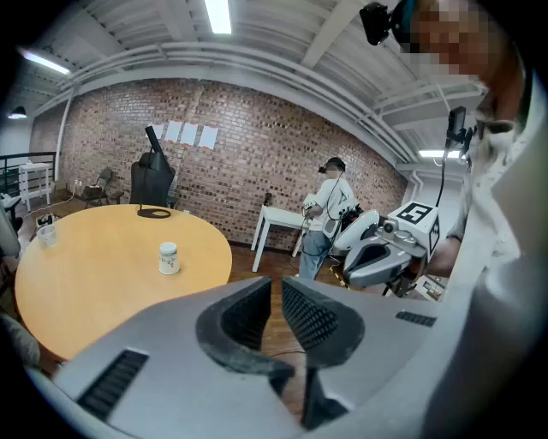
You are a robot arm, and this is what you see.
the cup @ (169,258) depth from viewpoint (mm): 315
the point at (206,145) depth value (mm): 1421
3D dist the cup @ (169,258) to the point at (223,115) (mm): 1784
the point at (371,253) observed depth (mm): 186
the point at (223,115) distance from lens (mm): 1342
